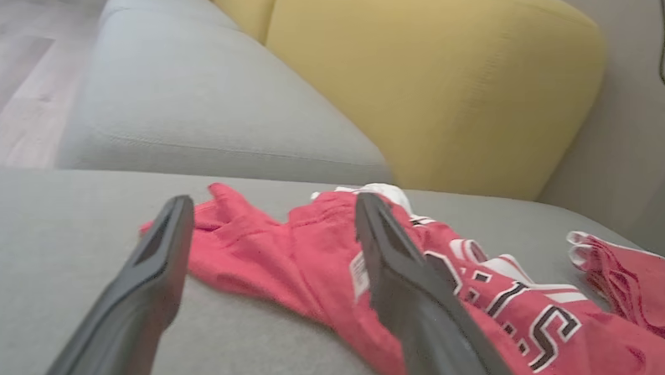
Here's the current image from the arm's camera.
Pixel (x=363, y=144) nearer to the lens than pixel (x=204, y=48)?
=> Yes.
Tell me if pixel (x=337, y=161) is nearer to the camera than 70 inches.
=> Yes.
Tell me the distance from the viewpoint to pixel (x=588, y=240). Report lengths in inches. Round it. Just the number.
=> 18
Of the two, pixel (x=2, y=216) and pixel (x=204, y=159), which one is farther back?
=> pixel (x=204, y=159)
